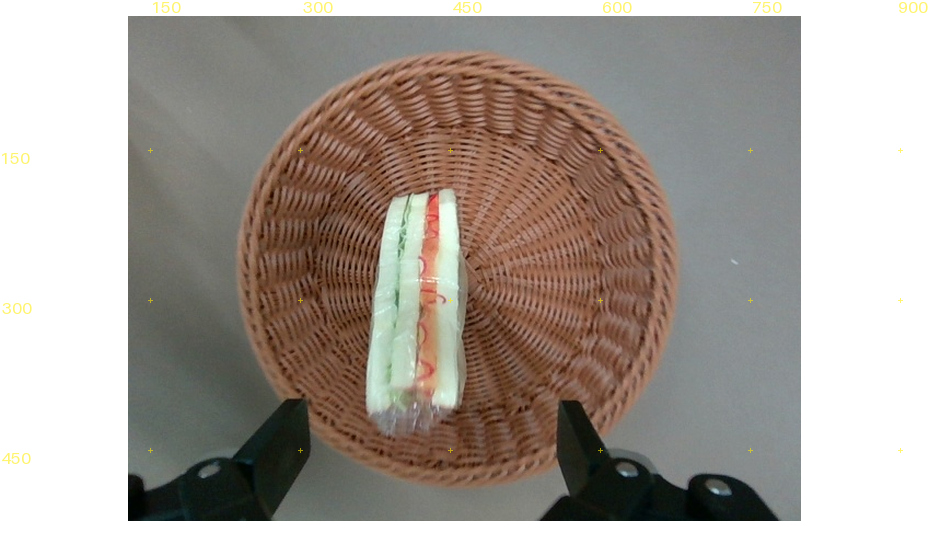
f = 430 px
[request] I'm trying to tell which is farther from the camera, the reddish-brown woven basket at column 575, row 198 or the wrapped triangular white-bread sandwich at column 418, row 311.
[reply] The reddish-brown woven basket.
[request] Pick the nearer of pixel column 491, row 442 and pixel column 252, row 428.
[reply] Pixel column 491, row 442.
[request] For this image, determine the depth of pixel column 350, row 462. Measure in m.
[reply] 0.365 m.
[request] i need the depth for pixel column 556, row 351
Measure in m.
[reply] 0.325 m.
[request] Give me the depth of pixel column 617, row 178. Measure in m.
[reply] 0.271 m.
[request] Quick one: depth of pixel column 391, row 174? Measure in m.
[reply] 0.312 m.
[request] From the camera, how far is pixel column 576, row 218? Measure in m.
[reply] 0.311 m.
